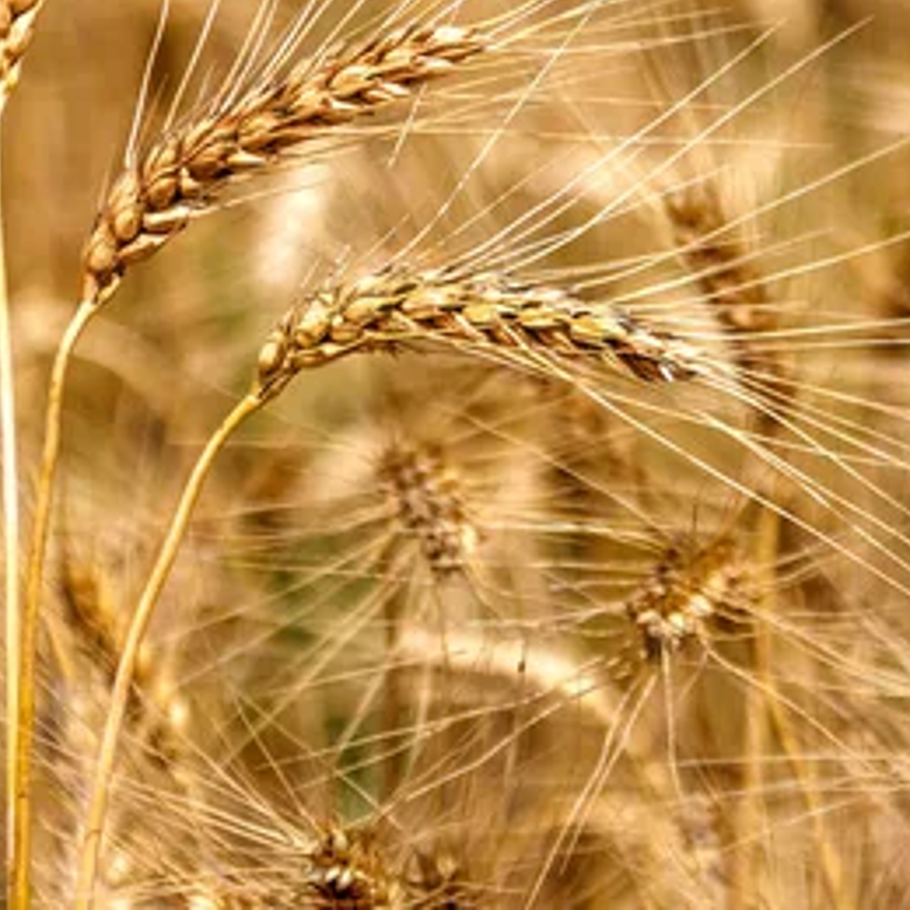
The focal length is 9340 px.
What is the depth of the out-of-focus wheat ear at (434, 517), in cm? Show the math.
Opposite edges: (393, 440), (465, 572)
Physical size ~ 3.2 cm
Size in the image = sqrt((465 - 393)**2 + (572 - 440)**2) = 150 px
Depth = focal length * physical size / size in the image = 9340 * 3.2 / 150 = 199.3 cm
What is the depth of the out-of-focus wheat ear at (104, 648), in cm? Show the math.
Opposite edges: (61, 560), (185, 757)
Physical size ~ 5.0 cm
Size in the image = sqrt((185 - 61)**2 + (757 - 560)**2) = 233 px
Depth = focal length * physical size / size in the image = 9340 * 5.0 / 233 = 200.4 cm
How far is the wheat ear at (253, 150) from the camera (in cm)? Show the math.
Opposite edges: (83, 281), (490, 24)
Physical size ~ 9.8 cm
Size in the image = sqrt((490 - 83)**2 + (281 - 24)**2) = 481 px
Depth = focal length * physical size / size in the image = 9340 * 9.8 / 481 = 190.3 cm
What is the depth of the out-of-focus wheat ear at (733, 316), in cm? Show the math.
Opposite edges: (681, 188), (786, 414)
Physical size ~ 5.4 cm
Size in the image = sqrt((786 - 681)**2 + (414 - 188)**2) = 249 px
Depth = focal length * physical size / size in the image = 9340 * 5.4 / 249 = 202.6 cm
